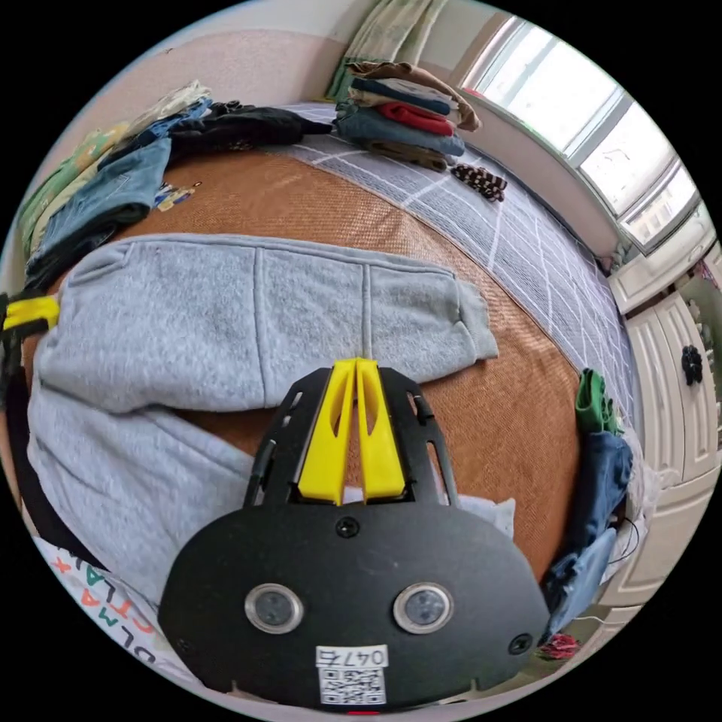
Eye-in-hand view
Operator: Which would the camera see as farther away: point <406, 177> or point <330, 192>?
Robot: point <406, 177>
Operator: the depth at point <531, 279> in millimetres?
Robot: approx. 496 mm
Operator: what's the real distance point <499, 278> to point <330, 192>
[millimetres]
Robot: approx. 429 mm
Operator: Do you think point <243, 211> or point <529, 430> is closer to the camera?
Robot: point <243, 211>
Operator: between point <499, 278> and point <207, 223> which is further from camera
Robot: point <499, 278>
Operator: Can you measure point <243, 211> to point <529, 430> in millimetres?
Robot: approx. 652 mm
